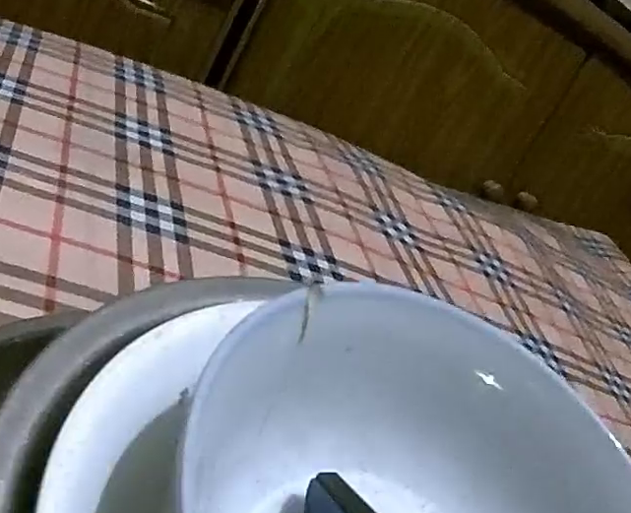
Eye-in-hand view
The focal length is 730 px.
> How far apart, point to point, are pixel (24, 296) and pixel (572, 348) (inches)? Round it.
~16 in
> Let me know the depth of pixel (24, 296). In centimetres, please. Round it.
~27 cm
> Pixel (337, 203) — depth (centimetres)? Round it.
~51 cm
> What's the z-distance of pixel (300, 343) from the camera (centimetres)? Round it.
~15 cm
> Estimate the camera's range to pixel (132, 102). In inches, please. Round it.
~19 in
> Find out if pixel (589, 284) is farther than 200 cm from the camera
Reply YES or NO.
NO
